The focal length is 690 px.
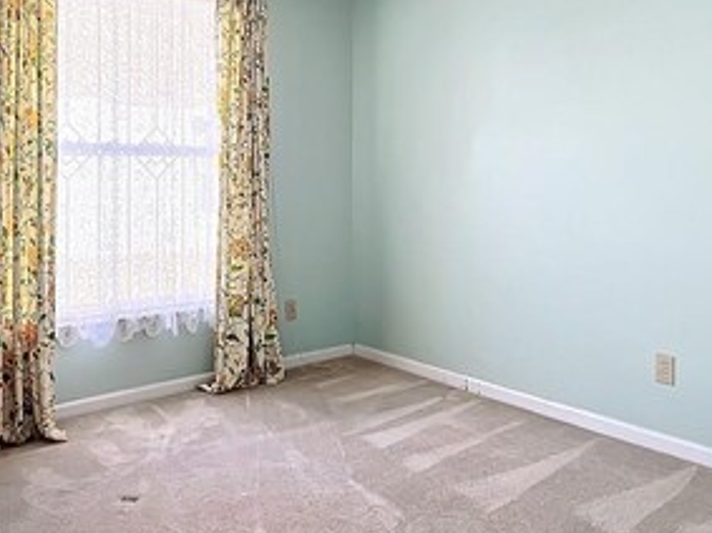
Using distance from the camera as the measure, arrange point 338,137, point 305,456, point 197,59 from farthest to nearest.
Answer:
point 338,137
point 197,59
point 305,456

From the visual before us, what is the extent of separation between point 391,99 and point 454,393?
1.69 metres

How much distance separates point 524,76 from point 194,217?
5.94 feet

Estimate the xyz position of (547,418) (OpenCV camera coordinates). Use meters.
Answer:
(0.87, 0.68, 3.40)

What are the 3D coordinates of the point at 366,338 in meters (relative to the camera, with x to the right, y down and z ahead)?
(0.04, 0.41, 4.36)

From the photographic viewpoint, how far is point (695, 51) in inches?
109

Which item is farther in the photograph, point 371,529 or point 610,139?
point 610,139

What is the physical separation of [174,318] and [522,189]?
1.86 m

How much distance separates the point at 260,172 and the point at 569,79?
1.62 meters

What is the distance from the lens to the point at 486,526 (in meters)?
2.40

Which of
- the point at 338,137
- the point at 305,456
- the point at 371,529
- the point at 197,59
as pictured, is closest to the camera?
the point at 371,529

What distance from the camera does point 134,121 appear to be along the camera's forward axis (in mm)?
3236

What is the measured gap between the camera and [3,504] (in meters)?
2.40

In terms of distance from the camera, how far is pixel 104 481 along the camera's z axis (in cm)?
261

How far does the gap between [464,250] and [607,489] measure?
141 cm

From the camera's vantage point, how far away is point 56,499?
8.06 ft

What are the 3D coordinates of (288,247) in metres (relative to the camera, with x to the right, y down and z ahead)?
(-0.41, -0.13, 4.02)

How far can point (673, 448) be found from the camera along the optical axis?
9.87 ft

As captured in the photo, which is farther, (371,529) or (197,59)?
(197,59)

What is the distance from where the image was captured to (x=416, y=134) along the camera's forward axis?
3901 millimetres

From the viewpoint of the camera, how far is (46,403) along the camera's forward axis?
295 centimetres

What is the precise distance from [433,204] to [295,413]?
1.36 m
